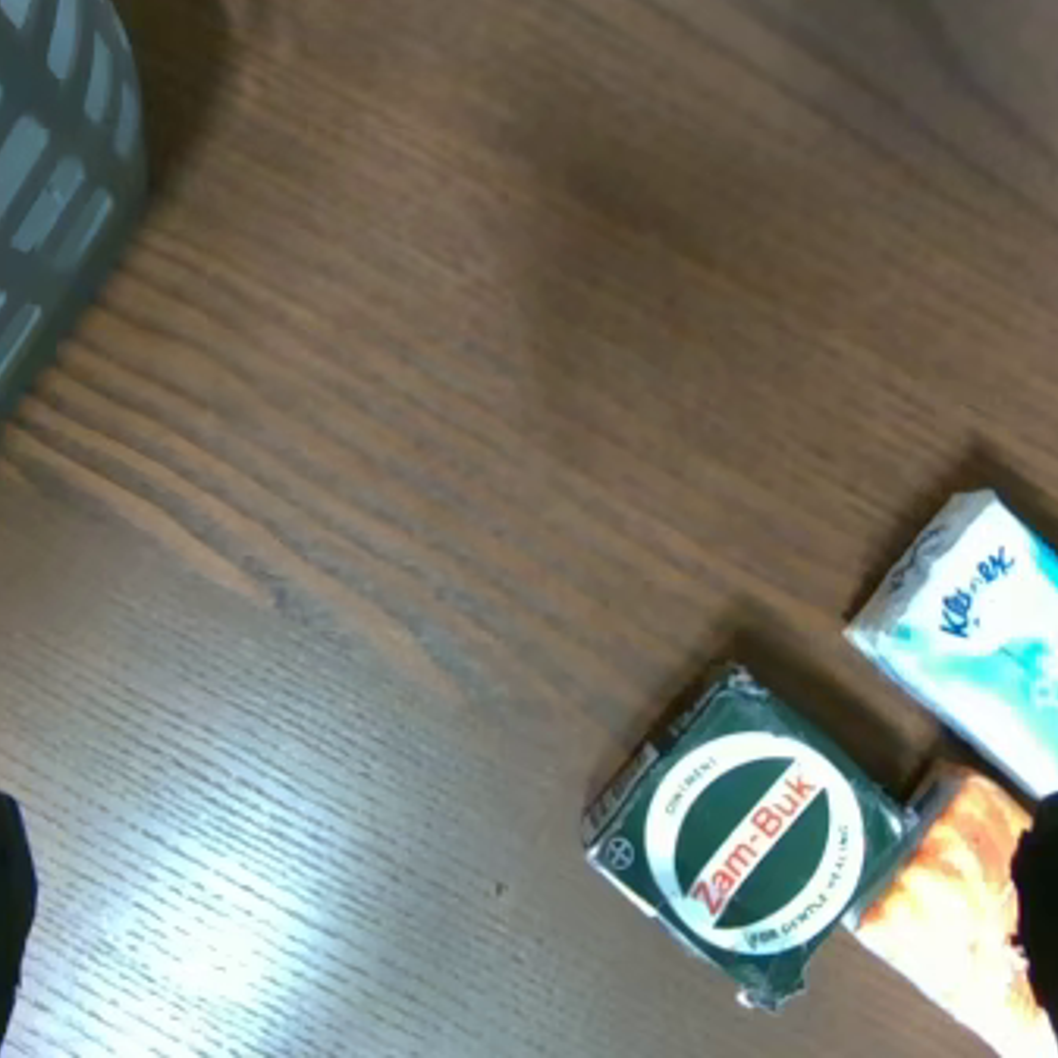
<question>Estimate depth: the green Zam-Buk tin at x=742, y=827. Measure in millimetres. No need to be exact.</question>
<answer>261 millimeters</answer>
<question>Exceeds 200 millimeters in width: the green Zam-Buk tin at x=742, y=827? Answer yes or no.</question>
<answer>no</answer>
